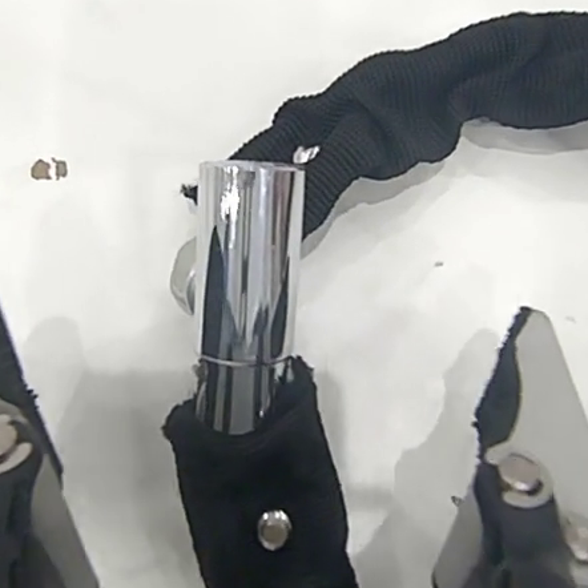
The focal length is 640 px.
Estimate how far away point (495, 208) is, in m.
0.149
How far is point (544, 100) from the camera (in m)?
0.136
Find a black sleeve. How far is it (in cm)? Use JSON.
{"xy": [280, 564], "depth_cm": 11.4}
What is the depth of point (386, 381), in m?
0.142
